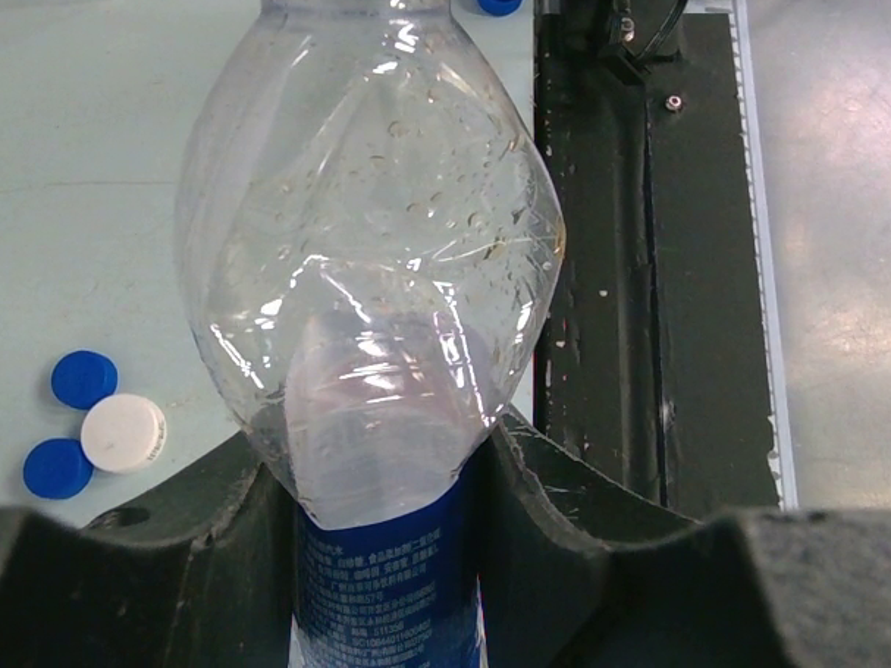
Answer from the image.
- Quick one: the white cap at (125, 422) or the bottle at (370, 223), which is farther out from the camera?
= white cap
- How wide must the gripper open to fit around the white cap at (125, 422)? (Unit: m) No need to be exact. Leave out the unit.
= 0.04
